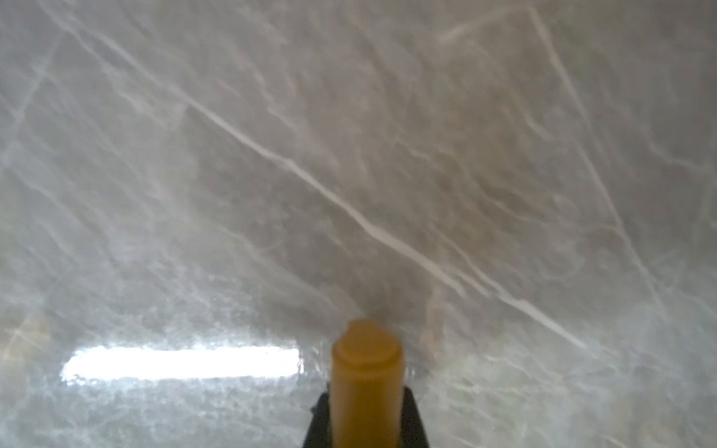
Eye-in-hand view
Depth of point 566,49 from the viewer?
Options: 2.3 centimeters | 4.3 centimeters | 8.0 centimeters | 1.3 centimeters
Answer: 8.0 centimeters
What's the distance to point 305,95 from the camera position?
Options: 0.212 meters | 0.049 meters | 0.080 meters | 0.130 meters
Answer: 0.080 meters
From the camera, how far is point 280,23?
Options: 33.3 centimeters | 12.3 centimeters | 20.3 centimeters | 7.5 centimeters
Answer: 7.5 centimeters
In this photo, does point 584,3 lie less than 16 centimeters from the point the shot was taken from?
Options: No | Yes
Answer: Yes
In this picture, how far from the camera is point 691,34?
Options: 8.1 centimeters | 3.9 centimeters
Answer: 8.1 centimeters
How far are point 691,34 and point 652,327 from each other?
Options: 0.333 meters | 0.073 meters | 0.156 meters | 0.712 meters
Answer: 0.073 meters
